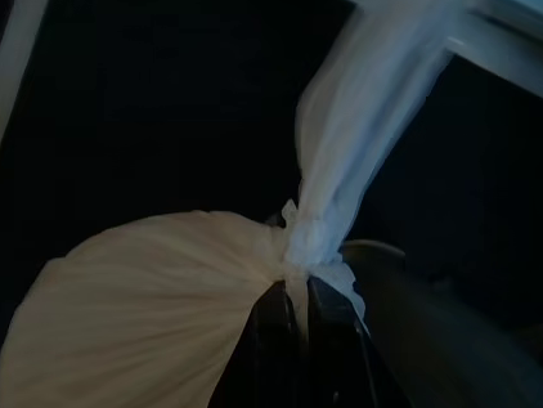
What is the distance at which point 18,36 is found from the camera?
65.8 centimetres

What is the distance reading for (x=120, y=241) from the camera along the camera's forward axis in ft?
0.431

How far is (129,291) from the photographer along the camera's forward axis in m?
0.125

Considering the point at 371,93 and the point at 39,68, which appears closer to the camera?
the point at 371,93

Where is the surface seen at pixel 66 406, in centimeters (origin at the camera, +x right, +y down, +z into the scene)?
(-4.6, 4.6, 11.5)

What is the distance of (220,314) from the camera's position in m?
0.116

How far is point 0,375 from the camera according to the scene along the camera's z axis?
12.1 cm

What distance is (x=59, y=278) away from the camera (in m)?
0.130

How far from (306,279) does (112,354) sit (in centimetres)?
4.9

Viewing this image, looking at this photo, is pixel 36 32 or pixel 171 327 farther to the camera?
pixel 36 32

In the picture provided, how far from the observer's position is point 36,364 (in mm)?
120

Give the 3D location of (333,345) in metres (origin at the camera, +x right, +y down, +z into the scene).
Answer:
(0.010, 0.022, 0.080)

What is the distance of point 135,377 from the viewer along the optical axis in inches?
4.50

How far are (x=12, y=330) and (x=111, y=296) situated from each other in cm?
2.6

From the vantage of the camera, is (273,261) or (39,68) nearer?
(273,261)

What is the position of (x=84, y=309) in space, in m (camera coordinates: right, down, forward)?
(-0.045, 0.026, 0.125)

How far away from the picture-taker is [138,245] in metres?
0.130

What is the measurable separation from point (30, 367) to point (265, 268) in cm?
6.1

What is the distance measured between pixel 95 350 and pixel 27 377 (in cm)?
1.8
